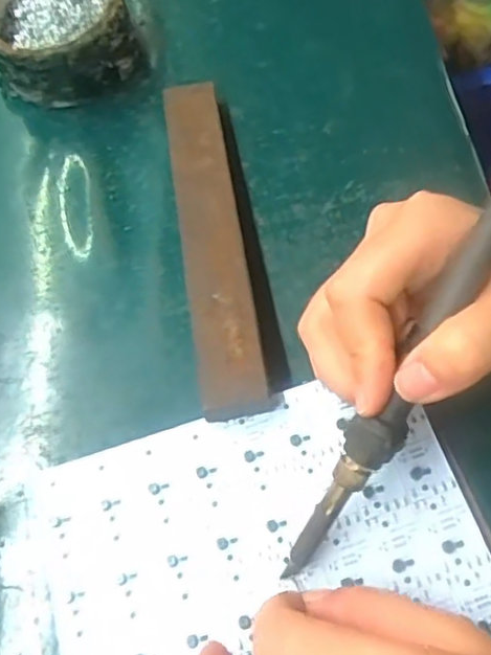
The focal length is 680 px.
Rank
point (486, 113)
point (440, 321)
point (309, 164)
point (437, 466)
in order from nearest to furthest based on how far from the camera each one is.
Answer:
point (440, 321) < point (437, 466) < point (309, 164) < point (486, 113)

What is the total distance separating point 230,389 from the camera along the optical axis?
28.9 centimetres

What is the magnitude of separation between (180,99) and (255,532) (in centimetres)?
23.5

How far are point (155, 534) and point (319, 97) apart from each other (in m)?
0.256

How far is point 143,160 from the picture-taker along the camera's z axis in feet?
1.241

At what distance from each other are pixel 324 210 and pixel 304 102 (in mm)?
77

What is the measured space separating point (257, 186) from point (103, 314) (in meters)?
0.107

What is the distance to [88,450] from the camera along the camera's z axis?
0.312 meters

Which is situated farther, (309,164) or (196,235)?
(309,164)

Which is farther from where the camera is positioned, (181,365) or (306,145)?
(306,145)

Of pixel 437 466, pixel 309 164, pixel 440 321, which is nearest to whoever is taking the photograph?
pixel 440 321

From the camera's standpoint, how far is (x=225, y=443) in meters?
0.296

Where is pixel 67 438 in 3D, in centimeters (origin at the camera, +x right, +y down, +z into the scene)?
(-8.1, 5.1, 31.5)

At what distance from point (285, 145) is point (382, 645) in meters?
0.263

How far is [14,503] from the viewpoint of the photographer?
304 mm

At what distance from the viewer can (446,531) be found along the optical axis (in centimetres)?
27.2

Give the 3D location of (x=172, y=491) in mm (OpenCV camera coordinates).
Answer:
(-31, 68, 288)

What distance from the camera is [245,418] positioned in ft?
0.980

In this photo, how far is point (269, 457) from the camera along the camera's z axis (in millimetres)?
291

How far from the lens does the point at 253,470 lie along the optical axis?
29.0 cm

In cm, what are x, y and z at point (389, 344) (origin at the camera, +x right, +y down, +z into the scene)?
(4.9, 0.6, 23.1)

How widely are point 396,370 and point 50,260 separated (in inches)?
8.01

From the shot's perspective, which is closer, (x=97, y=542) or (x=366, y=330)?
(x=366, y=330)
